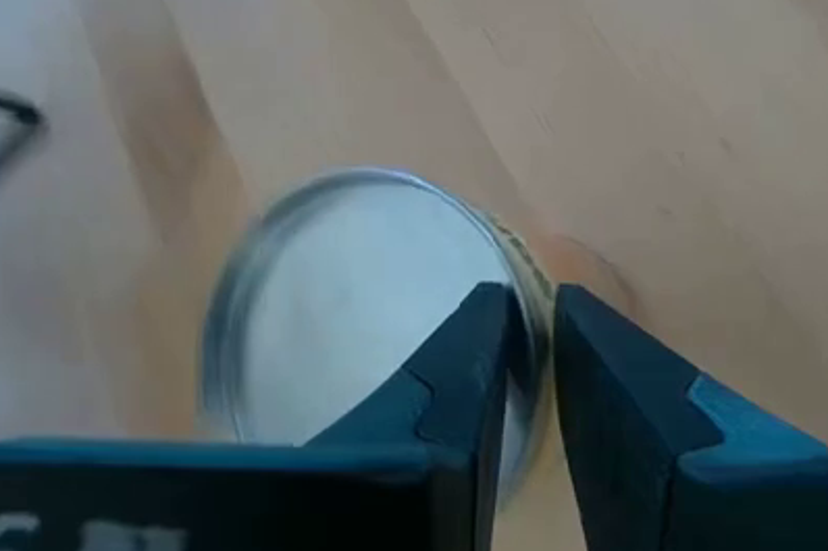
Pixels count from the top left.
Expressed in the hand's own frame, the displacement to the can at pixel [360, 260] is 2.9 cm to the left, 0.2 cm up and 1.6 cm forward.
